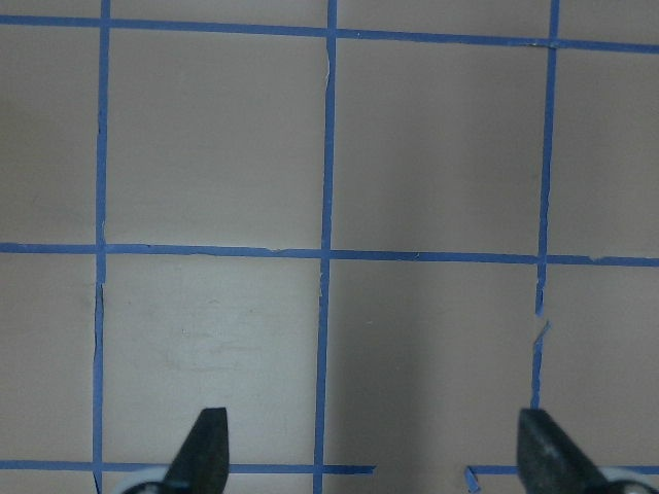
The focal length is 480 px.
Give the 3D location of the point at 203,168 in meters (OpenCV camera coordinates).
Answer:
(-0.137, -0.086, 0.509)

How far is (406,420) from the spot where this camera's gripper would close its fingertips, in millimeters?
397

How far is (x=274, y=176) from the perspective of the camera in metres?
0.513

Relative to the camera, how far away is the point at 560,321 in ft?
1.747

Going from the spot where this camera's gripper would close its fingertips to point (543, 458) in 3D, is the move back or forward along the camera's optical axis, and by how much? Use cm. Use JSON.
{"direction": "back", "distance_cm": 3.2}

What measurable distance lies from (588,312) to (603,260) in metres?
0.060

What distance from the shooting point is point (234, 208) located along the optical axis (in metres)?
0.512

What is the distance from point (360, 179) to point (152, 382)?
313mm

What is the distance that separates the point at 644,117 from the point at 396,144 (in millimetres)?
279

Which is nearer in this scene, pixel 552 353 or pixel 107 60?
pixel 107 60

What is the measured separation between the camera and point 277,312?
51.8 cm

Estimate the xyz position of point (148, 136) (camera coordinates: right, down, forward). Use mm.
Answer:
(-194, -119, 505)

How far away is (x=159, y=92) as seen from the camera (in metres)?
0.504

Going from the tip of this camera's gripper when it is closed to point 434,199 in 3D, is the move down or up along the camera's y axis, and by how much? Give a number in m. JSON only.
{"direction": "up", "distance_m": 0.112}

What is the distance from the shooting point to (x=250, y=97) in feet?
1.671

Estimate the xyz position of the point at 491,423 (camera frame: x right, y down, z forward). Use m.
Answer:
(0.178, 0.195, 0.533)

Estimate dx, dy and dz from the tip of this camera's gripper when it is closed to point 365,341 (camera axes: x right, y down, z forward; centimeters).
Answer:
(2.4, 4.4, 36.3)

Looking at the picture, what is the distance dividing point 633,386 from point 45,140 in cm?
69.8

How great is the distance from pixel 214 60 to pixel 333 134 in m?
0.147

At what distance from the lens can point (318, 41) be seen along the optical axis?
51.1 centimetres

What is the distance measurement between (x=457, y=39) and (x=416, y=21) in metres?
0.049

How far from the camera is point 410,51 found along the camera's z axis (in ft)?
1.691

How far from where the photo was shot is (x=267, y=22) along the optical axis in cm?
50.8
